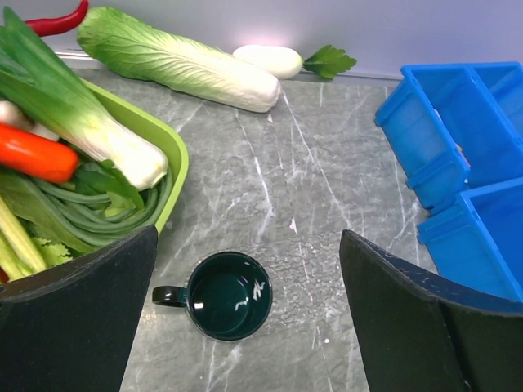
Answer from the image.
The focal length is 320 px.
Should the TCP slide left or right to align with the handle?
left
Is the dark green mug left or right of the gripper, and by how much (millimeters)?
38 mm to the left
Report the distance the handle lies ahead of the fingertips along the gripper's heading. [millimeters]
approximately 46 mm
